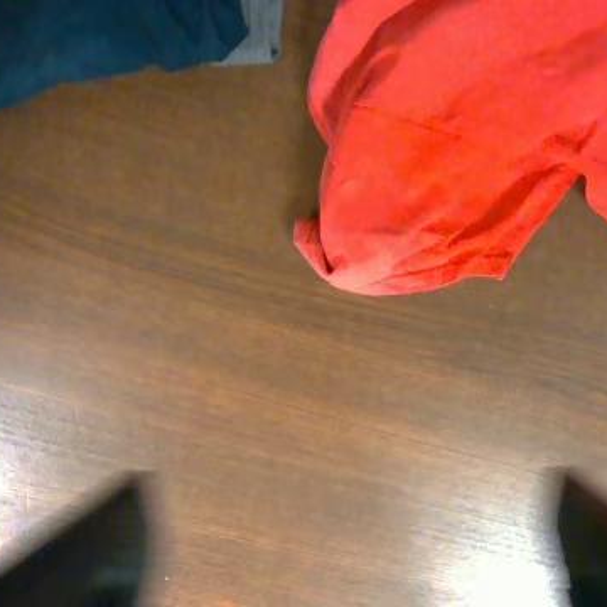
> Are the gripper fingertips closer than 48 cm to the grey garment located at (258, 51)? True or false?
True.
